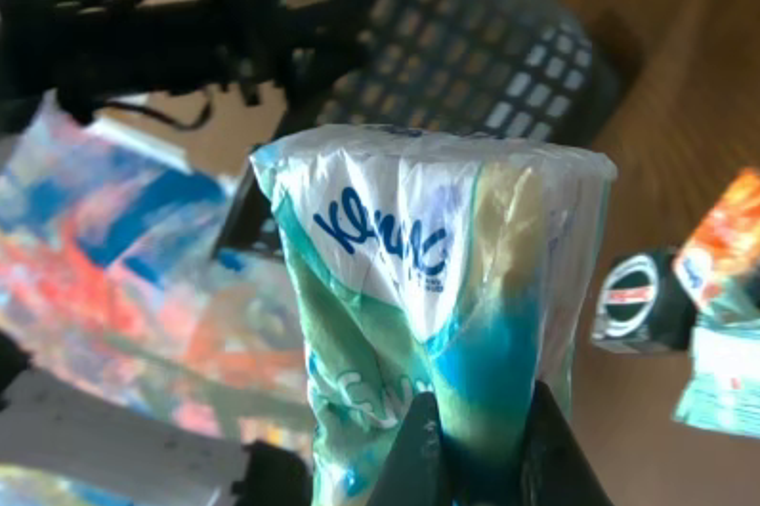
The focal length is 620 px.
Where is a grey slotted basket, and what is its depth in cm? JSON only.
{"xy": [489, 67], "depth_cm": 55.0}
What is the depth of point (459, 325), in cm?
8.1
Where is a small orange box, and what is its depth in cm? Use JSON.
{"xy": [757, 231], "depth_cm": 31.3}
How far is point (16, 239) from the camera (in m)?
1.043
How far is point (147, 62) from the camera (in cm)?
39.8
